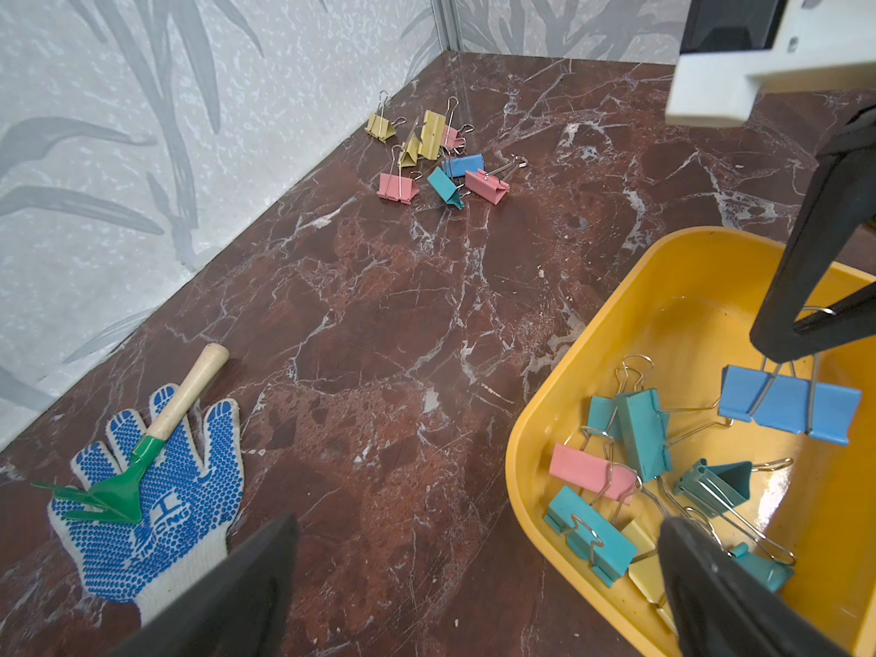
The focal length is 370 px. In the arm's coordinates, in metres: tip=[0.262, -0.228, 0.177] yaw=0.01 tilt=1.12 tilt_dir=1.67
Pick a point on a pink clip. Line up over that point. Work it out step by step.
Pink clip: at (577, 466)
Spot straight below the gripper: (526, 588)
Gap right in the image ~ 0.040 m
Gap up in the image ~ 0.059 m
Image right, in the arm's axes = (cos(yaw), sin(yaw)) = (cos(0.01), sin(0.01)) = (1.000, 0.010)
Image up, in the arm's axes = (-sin(yaw), cos(yaw)) = (-0.010, 1.000)
Move = gap right * image right + gap up * image up = 0.040 * (1.000, 0.010) + 0.059 * (-0.010, 1.000) = (0.039, 0.059) m
Goal = tip + move = (0.262, -0.228) + (0.039, 0.059) = (0.301, -0.169) m
Distance to move = sqrt(0.039**2 + 0.059**2) = 0.071 m
Lined up before the move (within 0.02 m)? 0.071 >= 0.02, so no
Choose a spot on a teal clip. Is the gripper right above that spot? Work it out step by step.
Teal clip: at (441, 182)
Spot straight below the gripper: (526, 588)
Gap right in the image ~ -0.062 m
Gap up in the image ~ 0.368 m
Image right, in the arm's axes = (cos(yaw), sin(yaw)) = (cos(0.01), sin(0.01)) = (1.000, 0.010)
Image up, in the arm's axes = (-sin(yaw), cos(yaw)) = (-0.010, 1.000)
Move = gap right * image right + gap up * image up = -0.062 * (1.000, 0.010) + 0.368 * (-0.010, 1.000) = (-0.066, 0.367) m
Goal = tip + move = (0.262, -0.228) + (-0.066, 0.367) = (0.196, 0.139) m
Distance to move = sqrt((-0.066)**2 + 0.367**2) = 0.373 m
Lined up (within 0.02 m)? 0.373 >= 0.02, so no
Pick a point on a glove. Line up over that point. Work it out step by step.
Glove: at (141, 562)
Spot straight below the gripper: (526, 588)
Gap right in the image ~ -0.282 m
Gap up in the image ~ 0.020 m
Image right, in the arm's axes = (cos(yaw), sin(yaw)) = (cos(0.01), sin(0.01)) = (1.000, 0.010)
Image up, in the arm's axes = (-sin(yaw), cos(yaw)) = (-0.010, 1.000)
Move = gap right * image right + gap up * image up = -0.282 * (1.000, 0.010) + 0.020 * (-0.010, 1.000) = (-0.282, 0.017) m
Goal = tip + move = (0.262, -0.228) + (-0.282, 0.017) = (-0.020, -0.211) m
Distance to move = sqrt((-0.282)**2 + 0.017**2) = 0.283 m
Lined up before the move (within 0.02 m)? 0.283 >= 0.02, so no
